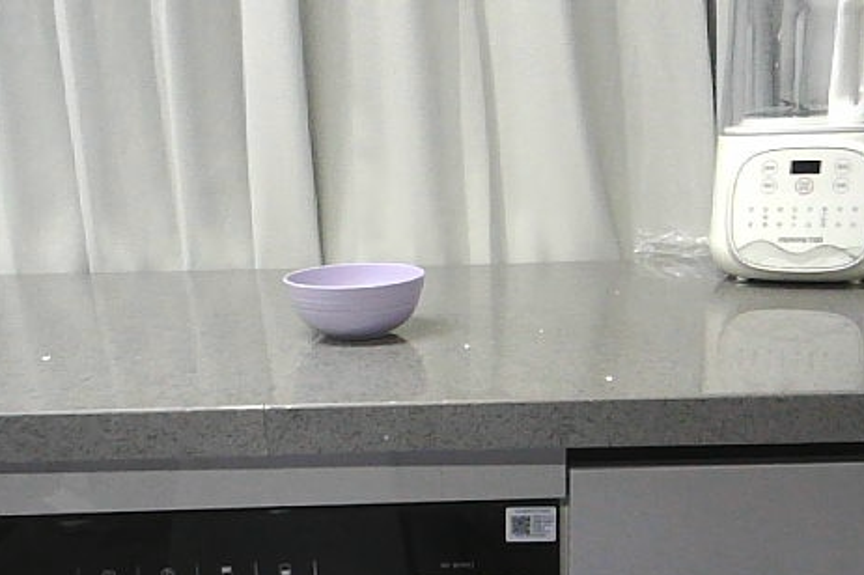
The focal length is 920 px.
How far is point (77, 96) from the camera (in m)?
1.214
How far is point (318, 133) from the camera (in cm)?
125.4
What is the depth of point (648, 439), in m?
0.701
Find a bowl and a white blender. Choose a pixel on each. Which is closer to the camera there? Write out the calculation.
Bowl: at (344, 299), depth ≈ 84.7 cm
White blender: at (812, 94), depth ≈ 111.2 cm
Depths: 84.7 < 111.2
Answer: bowl
